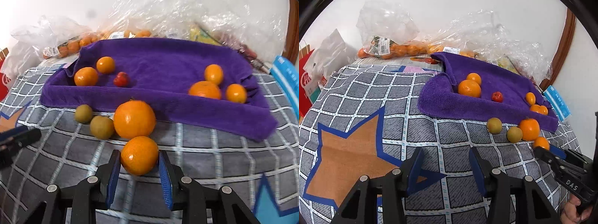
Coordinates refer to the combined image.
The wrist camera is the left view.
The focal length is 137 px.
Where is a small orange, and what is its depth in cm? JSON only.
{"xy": [139, 155], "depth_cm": 10.6}
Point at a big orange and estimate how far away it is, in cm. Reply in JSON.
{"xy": [134, 118], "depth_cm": 12.9}
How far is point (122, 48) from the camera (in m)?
0.29
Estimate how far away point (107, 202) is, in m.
0.07
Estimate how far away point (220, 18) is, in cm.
21.4
